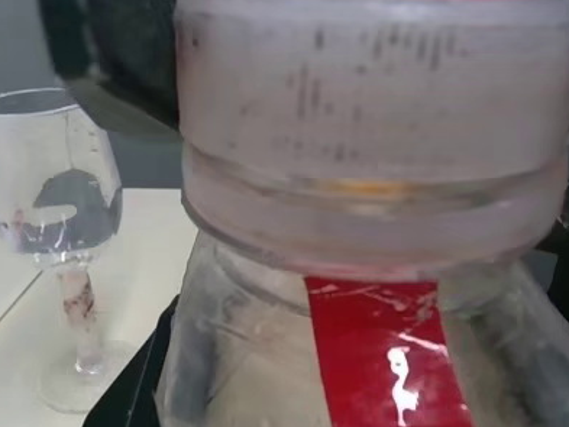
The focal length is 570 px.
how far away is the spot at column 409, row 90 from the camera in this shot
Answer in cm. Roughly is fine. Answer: 6
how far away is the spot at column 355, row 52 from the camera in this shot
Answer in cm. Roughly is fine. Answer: 6
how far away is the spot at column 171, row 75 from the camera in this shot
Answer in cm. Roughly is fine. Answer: 6
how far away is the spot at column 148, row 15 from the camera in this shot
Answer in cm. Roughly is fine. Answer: 6
